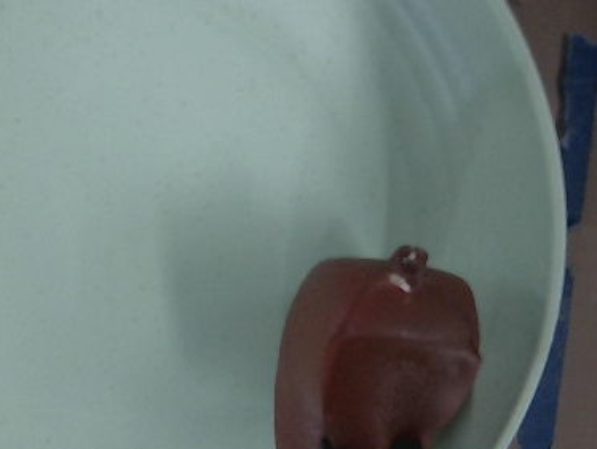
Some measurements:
Prompt: What is the distance between the camera and the surface at x=273, y=221, in cm? Round it. Say it as you would aloud.
Response: Eighteen centimetres

Prompt: Work out how far the surface at x=82, y=373 is from the camera's viewpoint. (Unit: cm) Round it. Say it as you would aloud.
Response: Nineteen centimetres

Prompt: Compare the depth of the surface at x=374, y=170 and the surface at x=426, y=299; which is closer to the camera?
Response: The surface at x=426, y=299

